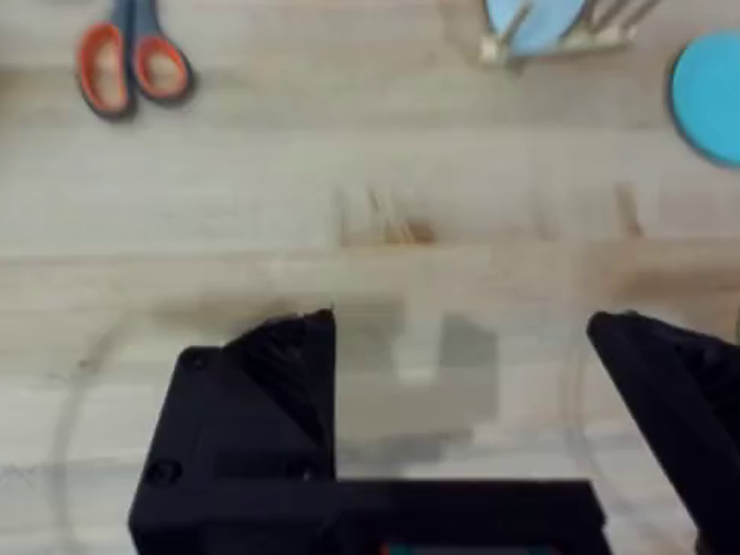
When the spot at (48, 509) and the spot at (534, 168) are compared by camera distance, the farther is the spot at (534, 168).
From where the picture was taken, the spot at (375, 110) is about 424 millimeters away.
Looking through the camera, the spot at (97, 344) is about 366 millimeters away.
